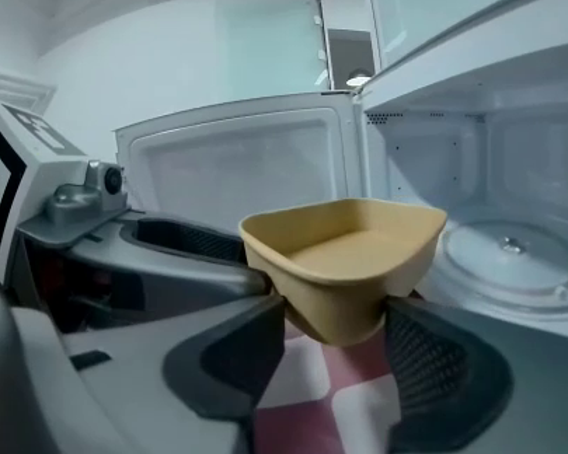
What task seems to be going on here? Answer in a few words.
Moving a container into or out of a microwave
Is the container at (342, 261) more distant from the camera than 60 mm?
Yes
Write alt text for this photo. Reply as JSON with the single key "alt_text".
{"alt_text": "A robotic gripper holding a yellowish container in front of an open microwave with a glass turntable"}
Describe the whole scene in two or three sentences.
A gray gripper with black textured pads holds a yellowish, open-topped container in front of an open microwave. The microwave's glass turntable is visible inside on the right, and its door is swung open to the left. Below is a red-and-white patterned surface, and the surroundings are mostly pale.
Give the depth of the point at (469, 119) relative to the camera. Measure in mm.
246 mm
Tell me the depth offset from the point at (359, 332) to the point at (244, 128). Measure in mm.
164 mm
